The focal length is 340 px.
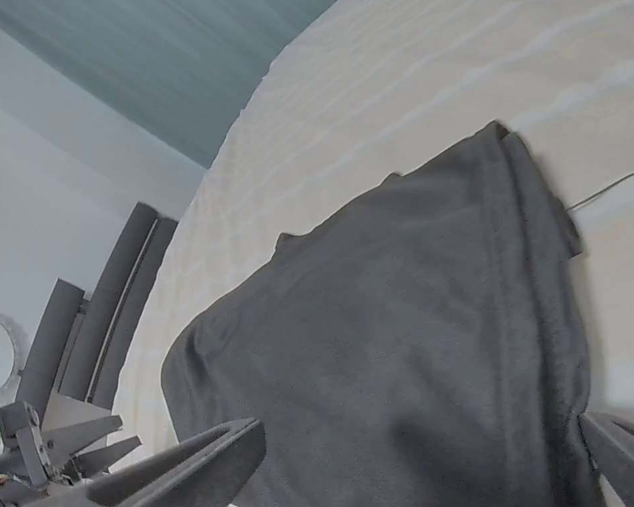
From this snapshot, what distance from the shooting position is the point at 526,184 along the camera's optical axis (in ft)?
0.42

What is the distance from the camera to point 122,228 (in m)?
2.19

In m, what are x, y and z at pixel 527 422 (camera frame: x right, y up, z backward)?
(0.065, -0.056, -0.091)

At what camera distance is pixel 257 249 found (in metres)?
0.39

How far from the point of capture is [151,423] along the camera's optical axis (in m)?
0.44

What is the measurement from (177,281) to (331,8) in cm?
101.2

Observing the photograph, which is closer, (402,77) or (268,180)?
(402,77)

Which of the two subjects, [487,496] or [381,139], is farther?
[381,139]

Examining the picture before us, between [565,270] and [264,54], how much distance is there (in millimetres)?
1941

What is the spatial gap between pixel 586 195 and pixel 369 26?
1.799ft

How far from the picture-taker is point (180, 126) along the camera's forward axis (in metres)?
2.18

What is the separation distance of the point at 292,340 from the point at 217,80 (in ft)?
6.67

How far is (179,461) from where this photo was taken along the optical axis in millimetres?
71

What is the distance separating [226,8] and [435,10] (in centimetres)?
157.6

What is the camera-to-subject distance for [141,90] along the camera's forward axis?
6.509 ft

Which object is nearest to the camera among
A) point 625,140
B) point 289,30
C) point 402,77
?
point 625,140

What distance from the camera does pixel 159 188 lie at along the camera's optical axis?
7.353 ft

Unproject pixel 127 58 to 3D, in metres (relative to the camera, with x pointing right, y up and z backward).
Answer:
(-1.147, 1.088, -1.799)

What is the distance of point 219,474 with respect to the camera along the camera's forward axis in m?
0.08

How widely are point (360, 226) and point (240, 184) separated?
0.45m

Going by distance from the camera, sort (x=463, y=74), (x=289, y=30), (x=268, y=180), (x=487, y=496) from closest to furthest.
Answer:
(x=487, y=496) < (x=463, y=74) < (x=268, y=180) < (x=289, y=30)

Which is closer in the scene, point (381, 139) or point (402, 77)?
point (381, 139)

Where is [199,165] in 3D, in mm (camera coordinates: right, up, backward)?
(-854, 611, -2458)
